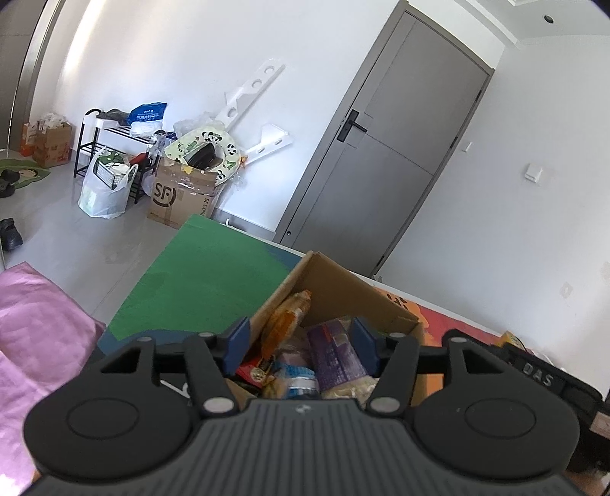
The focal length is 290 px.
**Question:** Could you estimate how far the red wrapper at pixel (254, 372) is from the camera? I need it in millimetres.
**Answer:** Approx. 225 mm.

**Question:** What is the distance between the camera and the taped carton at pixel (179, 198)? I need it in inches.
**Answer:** Approx. 60.0 in.

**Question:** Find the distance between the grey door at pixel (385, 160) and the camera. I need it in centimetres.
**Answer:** Approx. 179.9 cm.

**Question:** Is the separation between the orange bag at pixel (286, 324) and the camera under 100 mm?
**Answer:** Nope.

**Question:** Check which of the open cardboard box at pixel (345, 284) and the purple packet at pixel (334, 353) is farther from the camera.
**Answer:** The open cardboard box.

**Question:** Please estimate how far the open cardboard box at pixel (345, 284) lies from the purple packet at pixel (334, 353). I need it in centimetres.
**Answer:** Approx. 8.8 cm.

